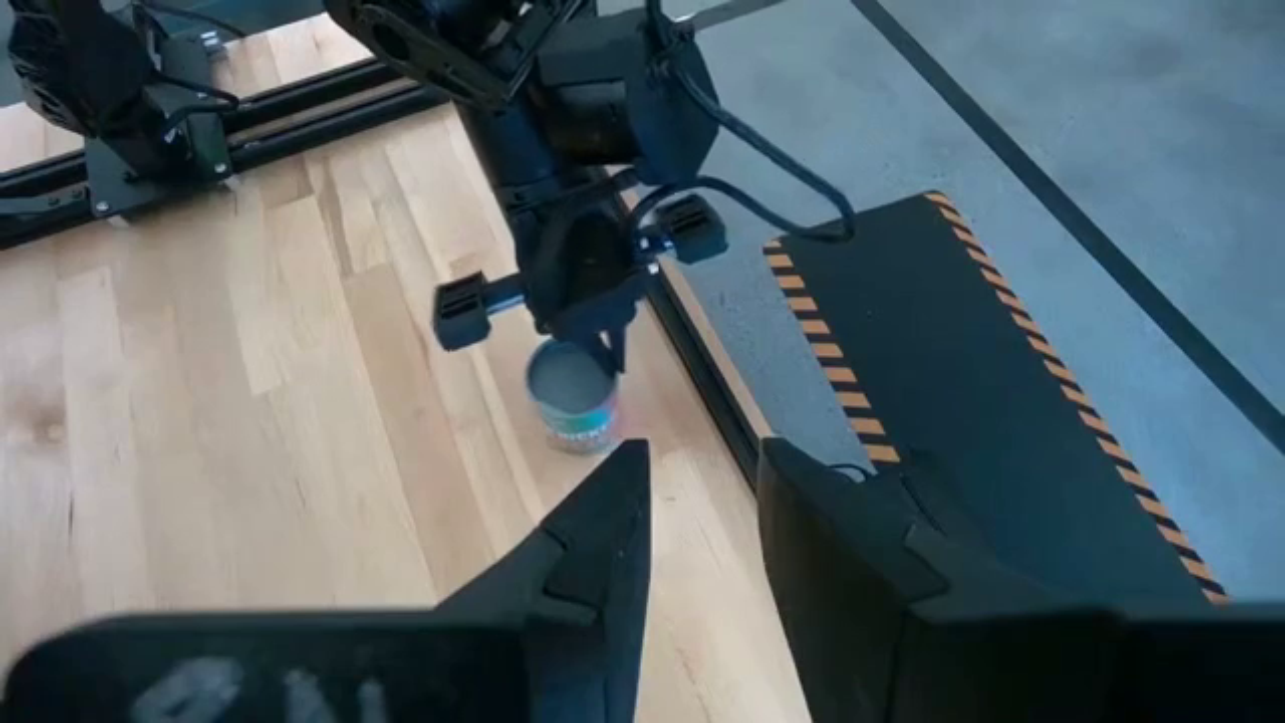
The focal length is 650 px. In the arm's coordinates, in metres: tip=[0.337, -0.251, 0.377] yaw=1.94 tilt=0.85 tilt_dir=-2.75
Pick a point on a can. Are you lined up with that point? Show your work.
Can: at (573, 384)
Spot straight below the gripper: (668, 642)
Gap right in the picture ≈ -0.064 m
Gap up in the picture ≈ 0.152 m
Picture right, in the arm's axes = (cos(yaw), sin(yaw)) = (cos(1.94), sin(1.94)) = (-0.361, 0.933)
Picture up, in the arm's axes = (-sin(yaw), cos(yaw)) = (-0.933, -0.361)
Move = gap right × picture right + gap up × picture up = -0.064 × (-0.361, 0.933) + 0.152 × (-0.933, -0.361) = (-0.119, -0.115) m
New position = tip + move = (0.337, -0.251) + (-0.119, -0.115) = (0.218, -0.366) m
Distance to move = √((-0.119)² + (-0.115)²) = 0.165 m
Lined up (within 0.02 m)? 0.165 ≥ 0.02, so no
